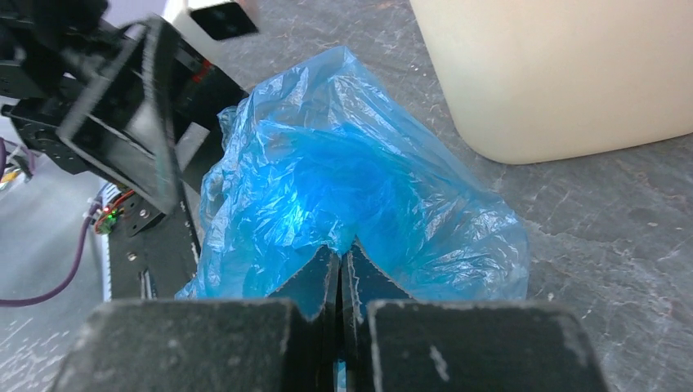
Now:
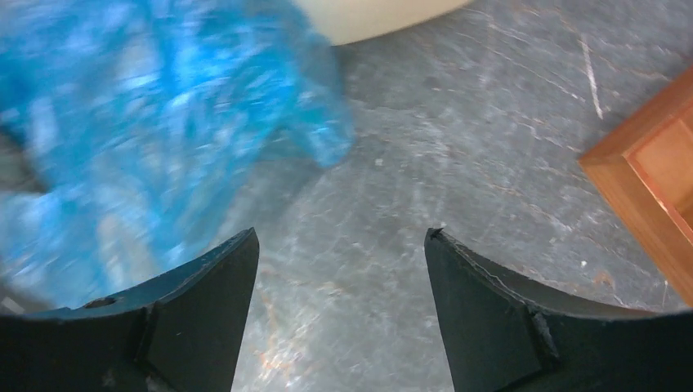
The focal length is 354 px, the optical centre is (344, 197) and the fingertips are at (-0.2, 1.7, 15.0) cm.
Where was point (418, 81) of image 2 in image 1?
[624, 211]
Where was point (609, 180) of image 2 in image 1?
out of view
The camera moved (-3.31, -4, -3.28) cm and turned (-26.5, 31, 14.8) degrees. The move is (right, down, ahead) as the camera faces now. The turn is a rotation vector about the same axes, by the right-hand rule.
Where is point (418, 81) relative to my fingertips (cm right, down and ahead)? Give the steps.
Match in image 1: (624, 211)
Lens distortion: small
With the camera's turn undone = (624, 211) rotated by (26.5, -31, -14.8) degrees = (379, 8)
Shift in y = 8 - 81 = -73 px
Pixels from centre = 8 - 197 = -189 px
Depth = (focal length * move down - pixels from centre * move ahead) / shift = (354 * (-4) - (-189) * (-3.28)) / (-73) = (-1416 - 619.92) / (-73) = -2035.92 / (-73) = 27.9 cm
Right of the camera = (x - centre x) * depth / focal length = (418 - 344) * 27.9 / 354 = 5.8 cm
Down from the camera = (y - centre y) * depth / focal length = (81 - 197) * 27.9 / 354 = -9.1 cm
From the fingertips = (right, down, depth) - fingertips = (5.8, -9.1, 27.9) - (-0.2, 1.7, 15.0) = (6.0, -10.8, 12.9) cm
Is that point where the fingertips would close? no
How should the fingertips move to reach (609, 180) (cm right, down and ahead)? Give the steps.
Match in image 1: out of view, so can't triangulate
Depth by eye ≈ 27.0 cm
Right of the camera ≈ 20.4 cm
Down from the camera ≈ -1.3 cm
From the fingertips = (right, down, depth) - fingertips = (20.4, -1.3, 27.0) - (-0.2, 1.7, 15.0) = (20.6, -3.0, 12.0) cm
Is that point where the fingertips would close? no
